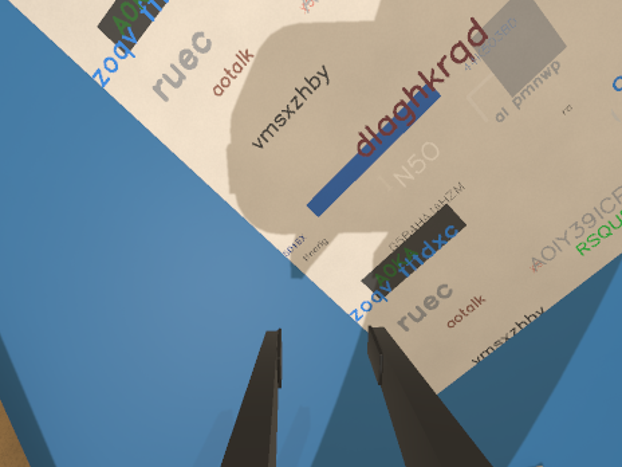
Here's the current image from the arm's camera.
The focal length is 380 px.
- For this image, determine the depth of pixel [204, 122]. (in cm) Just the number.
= 14.5
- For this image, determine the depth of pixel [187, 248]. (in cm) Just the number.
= 15.7
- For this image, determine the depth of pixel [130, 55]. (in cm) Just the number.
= 13.8
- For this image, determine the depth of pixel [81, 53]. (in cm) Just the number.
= 13.7
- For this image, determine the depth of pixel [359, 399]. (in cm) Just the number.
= 17.9
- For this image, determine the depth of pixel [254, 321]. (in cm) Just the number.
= 16.6
